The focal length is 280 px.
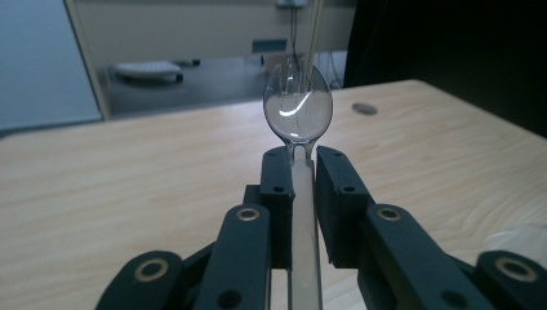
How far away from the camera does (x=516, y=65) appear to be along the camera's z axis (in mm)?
1002

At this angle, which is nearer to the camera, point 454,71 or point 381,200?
point 381,200

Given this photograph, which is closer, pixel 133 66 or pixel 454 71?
pixel 454 71

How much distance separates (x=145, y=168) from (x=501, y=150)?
21.01 inches

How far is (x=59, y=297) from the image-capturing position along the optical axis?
0.696 ft

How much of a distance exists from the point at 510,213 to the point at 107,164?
48.6 centimetres

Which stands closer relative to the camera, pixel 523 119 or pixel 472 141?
pixel 472 141

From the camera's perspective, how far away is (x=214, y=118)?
44.4 cm

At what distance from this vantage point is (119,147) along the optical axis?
1.190ft

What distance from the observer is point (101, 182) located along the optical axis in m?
0.31

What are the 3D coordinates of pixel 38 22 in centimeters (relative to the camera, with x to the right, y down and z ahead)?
(-88.9, -50.0, 104.9)

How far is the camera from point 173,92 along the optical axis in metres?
1.74

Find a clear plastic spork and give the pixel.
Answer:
(297, 110)

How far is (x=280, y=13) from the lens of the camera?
1467 mm

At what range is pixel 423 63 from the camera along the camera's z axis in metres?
1.36

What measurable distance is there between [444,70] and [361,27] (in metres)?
0.45

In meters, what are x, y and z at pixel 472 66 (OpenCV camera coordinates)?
(0.821, -0.366, 1.146)

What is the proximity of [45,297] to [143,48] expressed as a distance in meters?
1.30
